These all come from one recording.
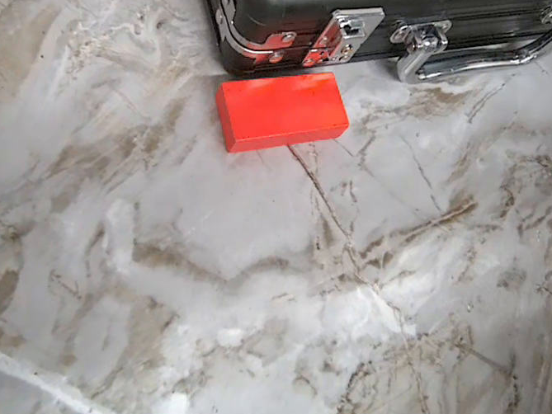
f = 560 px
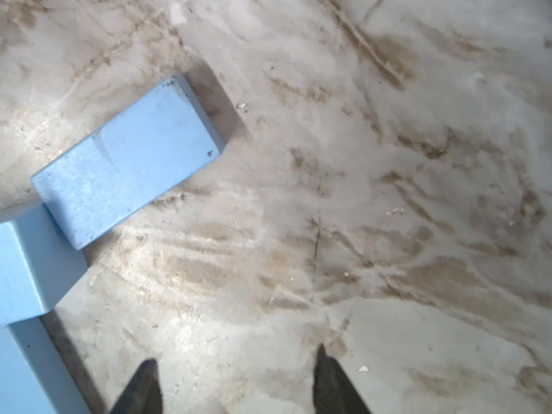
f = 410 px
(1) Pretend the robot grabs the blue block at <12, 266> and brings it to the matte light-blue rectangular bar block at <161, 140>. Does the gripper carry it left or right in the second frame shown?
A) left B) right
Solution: B
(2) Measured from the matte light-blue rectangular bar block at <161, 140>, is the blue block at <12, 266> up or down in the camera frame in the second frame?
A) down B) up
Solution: A
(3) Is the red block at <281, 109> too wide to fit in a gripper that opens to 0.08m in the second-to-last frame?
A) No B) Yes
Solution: A
